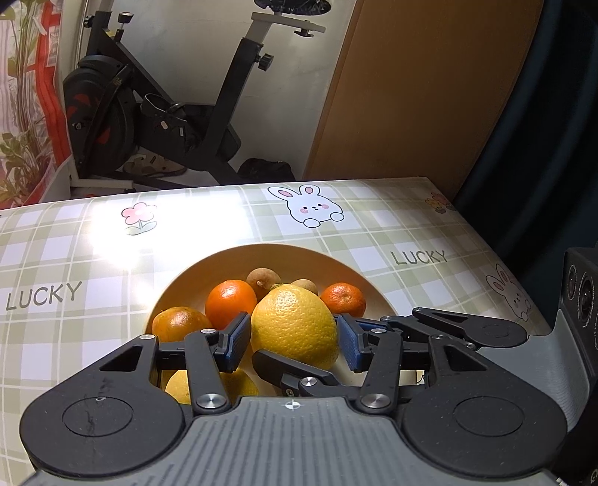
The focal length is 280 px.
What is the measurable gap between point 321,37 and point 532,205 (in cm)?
91.1

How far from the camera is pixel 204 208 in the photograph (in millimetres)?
286

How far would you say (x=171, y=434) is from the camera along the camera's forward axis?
4.7 centimetres

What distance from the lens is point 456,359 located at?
77 mm

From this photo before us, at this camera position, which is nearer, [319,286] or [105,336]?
[105,336]

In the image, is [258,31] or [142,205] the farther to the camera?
[258,31]

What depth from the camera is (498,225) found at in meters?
0.423

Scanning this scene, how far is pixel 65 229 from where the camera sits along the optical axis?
22.1cm

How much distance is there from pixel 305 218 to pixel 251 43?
59.6cm

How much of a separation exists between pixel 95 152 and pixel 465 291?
46.74 inches

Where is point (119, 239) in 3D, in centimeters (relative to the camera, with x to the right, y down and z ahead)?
(-16.7, -1.3, 23.1)

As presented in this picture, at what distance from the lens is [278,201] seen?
1.054ft

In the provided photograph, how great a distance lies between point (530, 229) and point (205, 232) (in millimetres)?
508

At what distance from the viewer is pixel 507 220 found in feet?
1.322

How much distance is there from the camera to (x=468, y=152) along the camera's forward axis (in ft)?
1.395

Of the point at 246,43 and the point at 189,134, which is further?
the point at 189,134

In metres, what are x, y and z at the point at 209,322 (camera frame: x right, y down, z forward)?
(-0.053, 0.044, 0.167)
